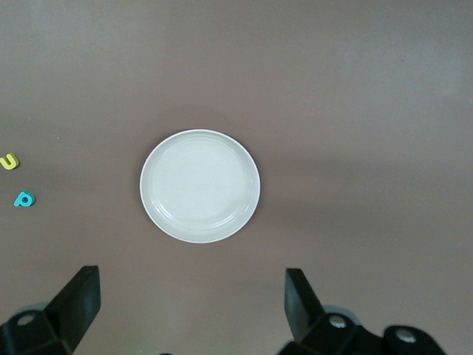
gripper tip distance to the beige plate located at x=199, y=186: 38 cm
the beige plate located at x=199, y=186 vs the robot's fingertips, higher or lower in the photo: higher
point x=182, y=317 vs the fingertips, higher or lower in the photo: lower
